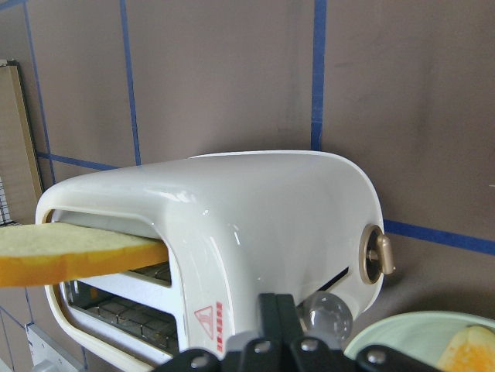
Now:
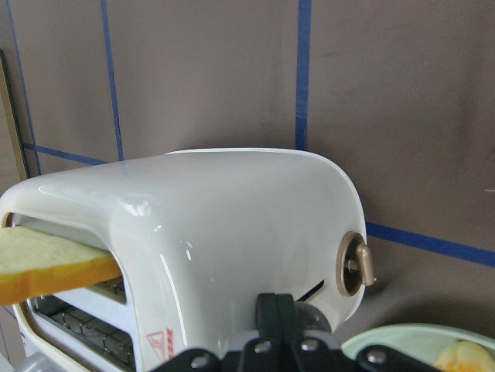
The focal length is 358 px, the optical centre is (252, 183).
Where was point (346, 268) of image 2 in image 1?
[367, 258]
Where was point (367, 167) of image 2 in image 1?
[380, 166]
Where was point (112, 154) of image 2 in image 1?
[130, 160]
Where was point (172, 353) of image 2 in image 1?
[220, 326]
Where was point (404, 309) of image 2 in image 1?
[416, 299]
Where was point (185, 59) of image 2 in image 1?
[205, 70]
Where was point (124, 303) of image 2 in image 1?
[169, 285]
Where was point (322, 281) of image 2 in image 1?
[347, 268]
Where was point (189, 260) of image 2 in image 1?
[237, 241]
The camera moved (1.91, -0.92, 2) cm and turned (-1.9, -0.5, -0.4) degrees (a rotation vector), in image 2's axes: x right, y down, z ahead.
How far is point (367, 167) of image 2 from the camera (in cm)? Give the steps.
In image 1: (380, 166)
Lens distortion: small
Corrected for the turn = (380, 166) rotated by (1.9, 0.5, 0.4) degrees = (384, 155)
Parallax in x = 384 - 367 = 17 px
Pixels from centre = 384 - 252 = 132 px
Depth = (focal length * move right - pixels from centre * move ahead) / parallax = (358 * 1.91 - 132 * 2) / 17 = (683.78 - 264) / 17 = 419.78 / 17 = 24.7 cm
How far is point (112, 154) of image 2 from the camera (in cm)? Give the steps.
In image 1: (130, 160)
Lens distortion: small
Corrected for the turn = (130, 160) rotated by (1.9, 0.5, 0.4) degrees = (133, 147)
Parallax in x = 133 - 112 = 21 px
Pixels from centre = 133 - 252 = -119 px
Depth = (focal length * move right - pixels from centre * move ahead) / parallax = (358 * 1.91 - (-119) * 2) / 21 = (683.78 - (-238)) / 21 = 921.78 / 21 = 43.9 cm
